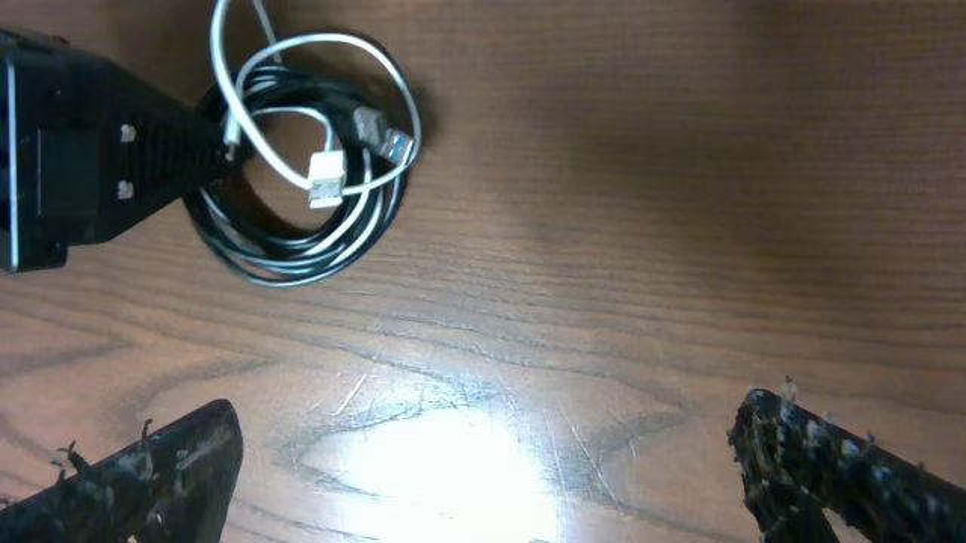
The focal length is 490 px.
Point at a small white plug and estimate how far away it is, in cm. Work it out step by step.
Pixel: (326, 165)
Opposite edges: (327, 151), (327, 207)
Apparent span = 207 - 151 = 56 px
Real span ≈ 2.5 cm
Depth = focal length · real span / apparent span = 490 · 2.5 / 56 = 21.9 cm
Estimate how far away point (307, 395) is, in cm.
23.8
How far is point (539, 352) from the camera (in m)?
0.219
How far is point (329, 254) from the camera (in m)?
0.228
